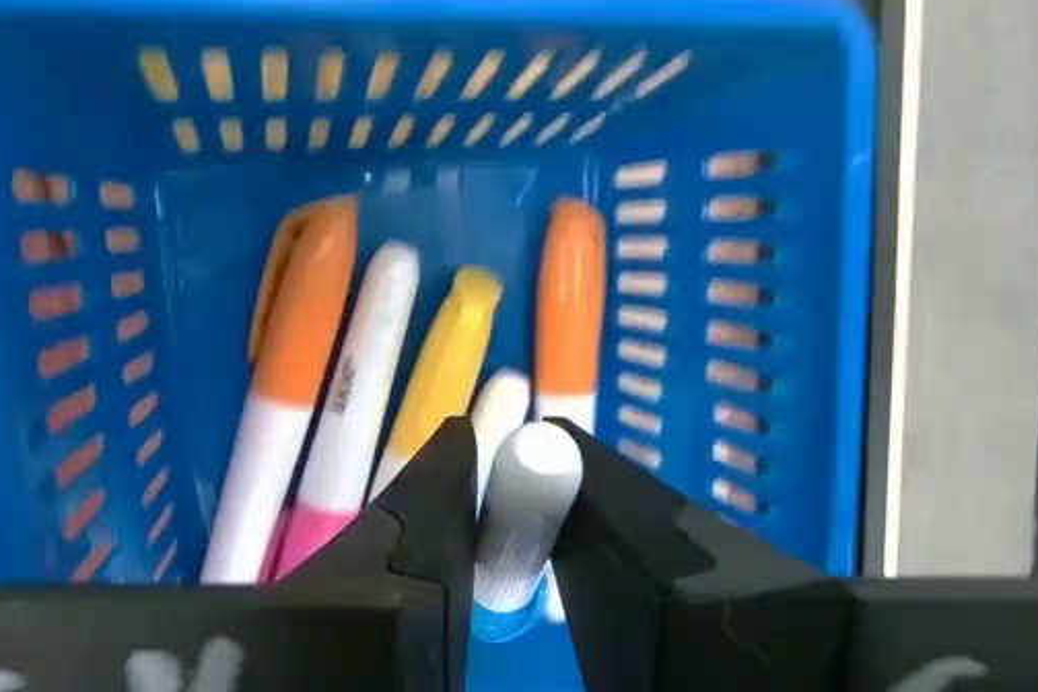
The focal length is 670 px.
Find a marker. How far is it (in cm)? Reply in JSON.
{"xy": [338, 472], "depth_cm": 12.3}
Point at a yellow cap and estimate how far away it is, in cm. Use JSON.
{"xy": [443, 382], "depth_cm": 12.8}
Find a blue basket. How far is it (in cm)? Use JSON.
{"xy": [141, 106], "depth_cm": 9.1}
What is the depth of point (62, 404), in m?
0.083
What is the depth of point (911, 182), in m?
0.162
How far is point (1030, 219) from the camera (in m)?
0.178
